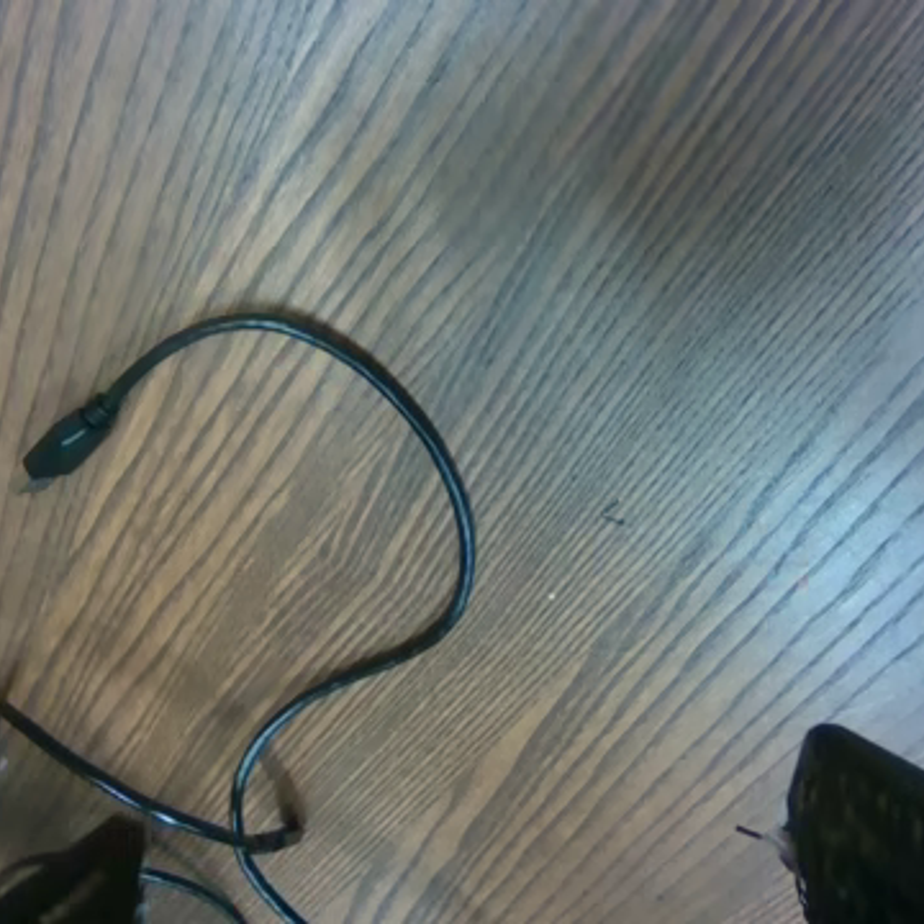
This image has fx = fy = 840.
Does the end effector need a leftward or rightward shift to align with the black plug? Tell me briefly.
Left, as far as I can tell.
Would moving the gripper 30 cm in its pointing direction leave it still before the black plug? (yes/no)
no
